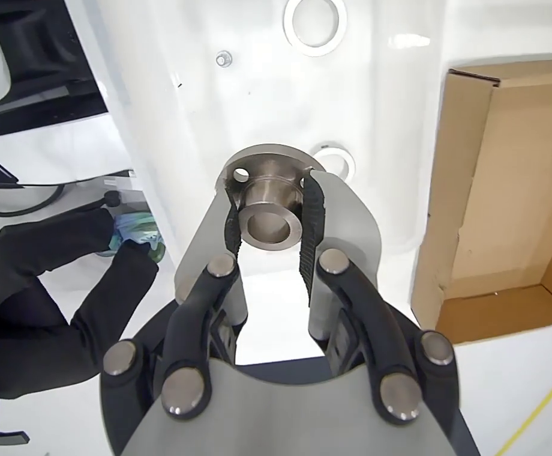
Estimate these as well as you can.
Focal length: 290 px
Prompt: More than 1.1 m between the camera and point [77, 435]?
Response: yep

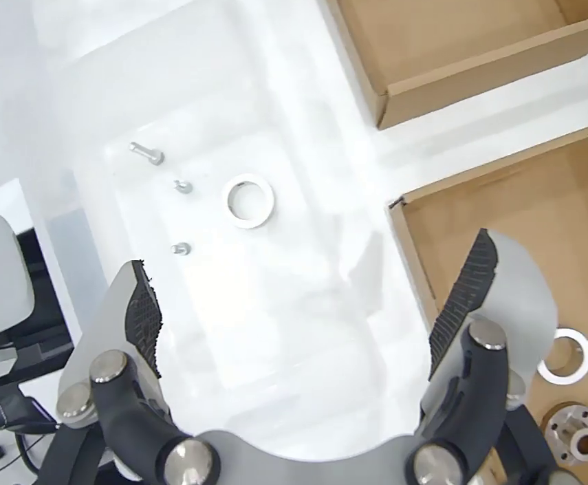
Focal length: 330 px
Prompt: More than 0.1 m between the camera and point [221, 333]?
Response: yep

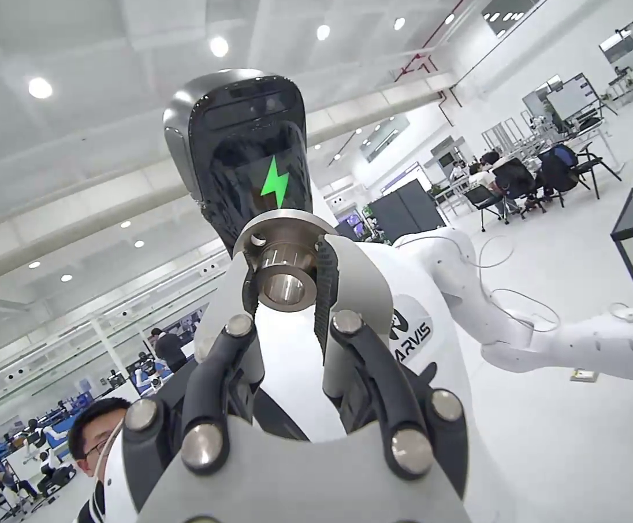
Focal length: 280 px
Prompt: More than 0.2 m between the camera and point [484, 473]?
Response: yep

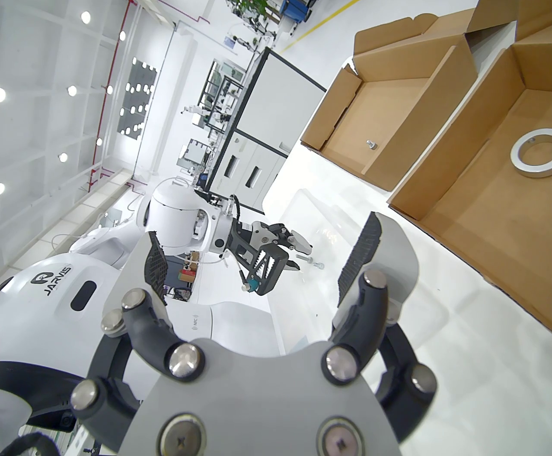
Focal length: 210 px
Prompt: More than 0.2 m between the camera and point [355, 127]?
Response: yep

